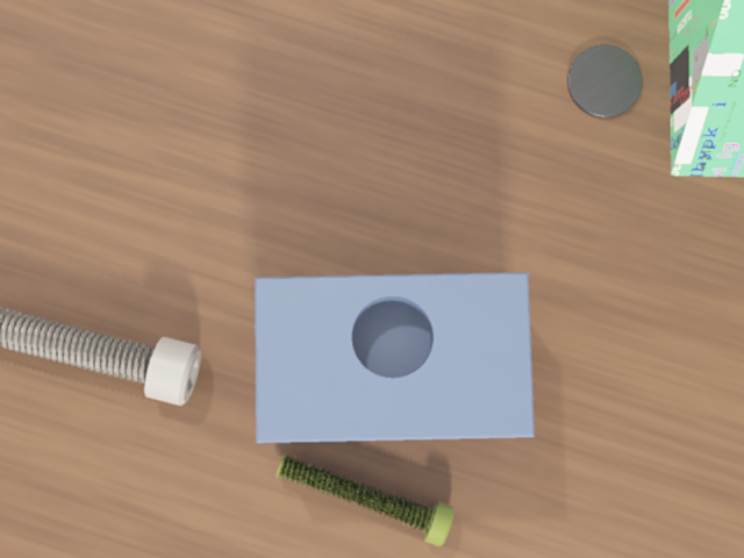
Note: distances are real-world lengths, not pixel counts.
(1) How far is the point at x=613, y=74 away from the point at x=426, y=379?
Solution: approximately 12.4 cm
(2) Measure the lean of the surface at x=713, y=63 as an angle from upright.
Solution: approximately 38 degrees
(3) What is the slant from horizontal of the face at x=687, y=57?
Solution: approximately 90 degrees
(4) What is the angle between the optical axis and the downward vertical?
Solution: approximately 6 degrees
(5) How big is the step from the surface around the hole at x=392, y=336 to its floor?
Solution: approximately 1.3 cm
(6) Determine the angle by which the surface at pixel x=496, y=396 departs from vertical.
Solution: approximately 90 degrees
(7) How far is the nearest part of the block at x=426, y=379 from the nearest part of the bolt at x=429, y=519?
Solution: approximately 0.5 cm
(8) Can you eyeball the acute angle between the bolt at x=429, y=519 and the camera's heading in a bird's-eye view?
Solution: approximately 72 degrees
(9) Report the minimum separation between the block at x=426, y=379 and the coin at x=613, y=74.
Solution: approximately 6.3 cm
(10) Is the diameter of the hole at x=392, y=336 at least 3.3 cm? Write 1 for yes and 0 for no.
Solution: 0
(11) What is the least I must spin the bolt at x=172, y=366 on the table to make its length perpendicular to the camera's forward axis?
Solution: approximately 14 degrees
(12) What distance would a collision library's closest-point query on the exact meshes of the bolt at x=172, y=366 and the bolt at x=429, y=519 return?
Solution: approximately 3.3 cm
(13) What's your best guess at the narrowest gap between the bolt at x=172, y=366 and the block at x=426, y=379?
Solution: approximately 2.1 cm
